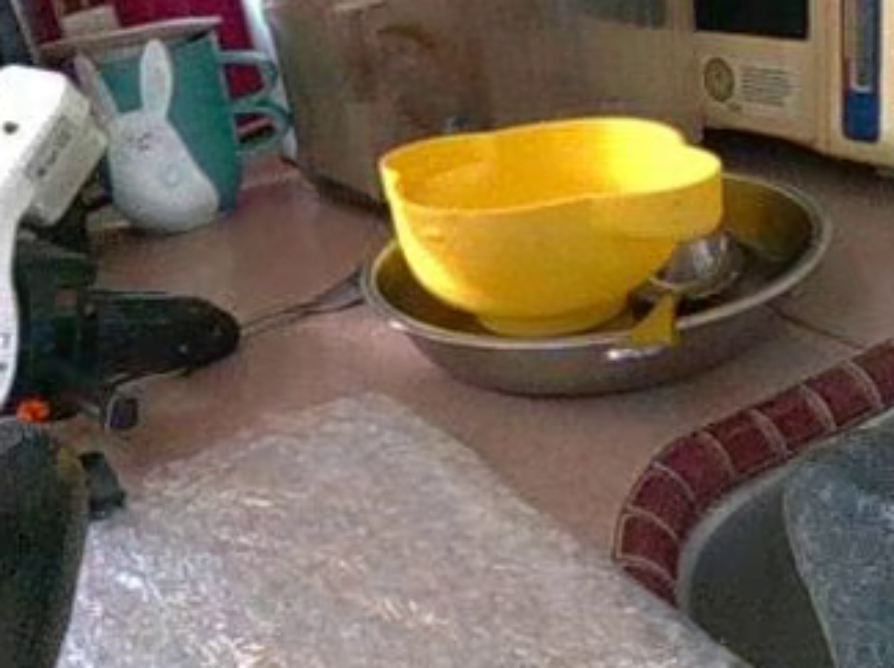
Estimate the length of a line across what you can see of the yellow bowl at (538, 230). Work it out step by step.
Physical span ~ 11.1 cm
Edges: (403, 249), (719, 205)
Span in the image = sqrt((719 - 403)**2 + (249 - 205)**2) = 319 px
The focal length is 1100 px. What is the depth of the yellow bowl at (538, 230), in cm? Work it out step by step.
Distance from the camera = focal length * physical span / span in the image = 1100 * 11.1 / 319 = 38.3 cm
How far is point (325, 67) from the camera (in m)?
0.539
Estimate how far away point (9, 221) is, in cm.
35.9
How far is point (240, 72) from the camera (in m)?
0.625
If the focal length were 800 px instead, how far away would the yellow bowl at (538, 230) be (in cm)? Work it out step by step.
Distance from the camera = focal length * physical span / span in the image = 800 * 11.1 / 319 = 27.8 cm
